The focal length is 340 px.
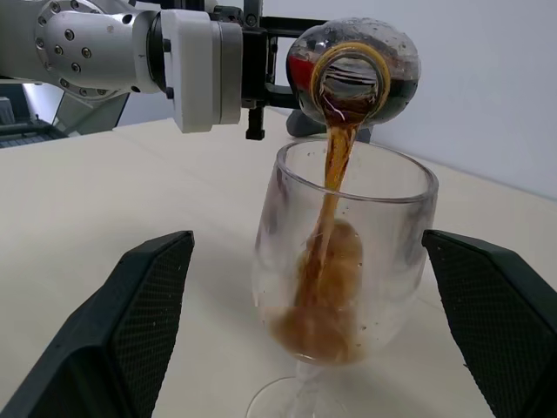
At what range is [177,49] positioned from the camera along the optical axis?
0.160 meters

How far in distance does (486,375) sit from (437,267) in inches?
1.20

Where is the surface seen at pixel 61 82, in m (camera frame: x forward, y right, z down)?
(0.212, -0.134, -0.080)

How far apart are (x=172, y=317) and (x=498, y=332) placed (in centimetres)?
7.3

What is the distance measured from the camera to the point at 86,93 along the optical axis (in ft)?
0.718

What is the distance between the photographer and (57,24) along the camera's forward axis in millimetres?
193

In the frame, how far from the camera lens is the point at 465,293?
83 millimetres

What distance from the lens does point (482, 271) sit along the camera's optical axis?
0.076 meters

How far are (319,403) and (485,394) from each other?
17.2 centimetres

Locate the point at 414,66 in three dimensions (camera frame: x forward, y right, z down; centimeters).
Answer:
(13.0, 5.3, -5.5)

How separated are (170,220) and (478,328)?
357mm

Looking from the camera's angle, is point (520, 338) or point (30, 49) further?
point (30, 49)

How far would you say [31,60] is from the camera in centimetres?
20.4

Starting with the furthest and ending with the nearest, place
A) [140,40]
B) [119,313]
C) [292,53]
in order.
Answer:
1. [140,40]
2. [292,53]
3. [119,313]

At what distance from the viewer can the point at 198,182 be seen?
486mm

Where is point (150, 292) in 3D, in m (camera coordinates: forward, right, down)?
(0.070, -0.026, 0.017)

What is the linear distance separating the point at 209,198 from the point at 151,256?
0.377 metres

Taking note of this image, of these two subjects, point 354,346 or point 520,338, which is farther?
point 354,346

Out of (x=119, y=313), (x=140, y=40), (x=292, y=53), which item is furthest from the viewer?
(x=140, y=40)

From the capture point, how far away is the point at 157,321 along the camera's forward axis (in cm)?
7.3

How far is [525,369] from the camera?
0.063m

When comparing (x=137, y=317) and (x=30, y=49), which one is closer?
(x=137, y=317)

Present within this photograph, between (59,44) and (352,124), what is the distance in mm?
179
